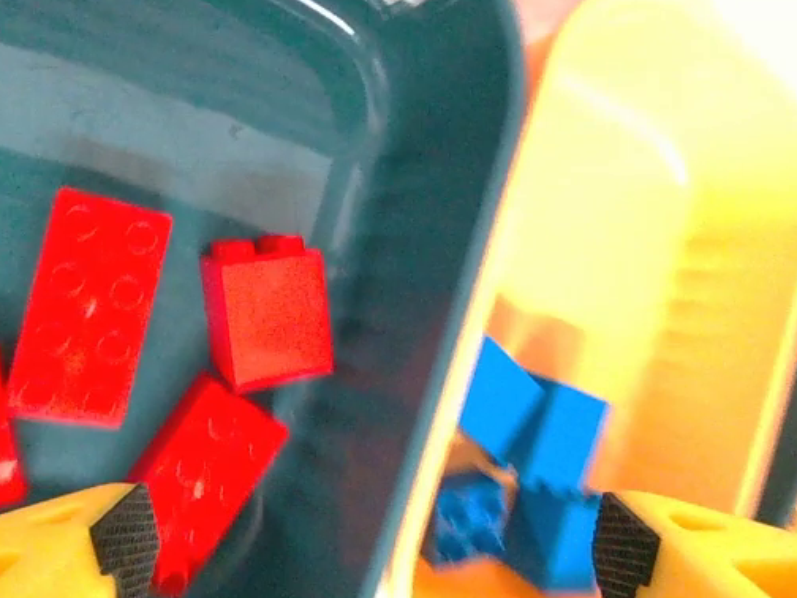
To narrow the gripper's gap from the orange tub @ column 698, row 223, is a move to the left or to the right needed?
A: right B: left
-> A: right
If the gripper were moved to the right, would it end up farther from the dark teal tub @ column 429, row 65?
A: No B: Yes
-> A: No
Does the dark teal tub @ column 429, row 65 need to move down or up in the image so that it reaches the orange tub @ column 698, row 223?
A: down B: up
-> A: down
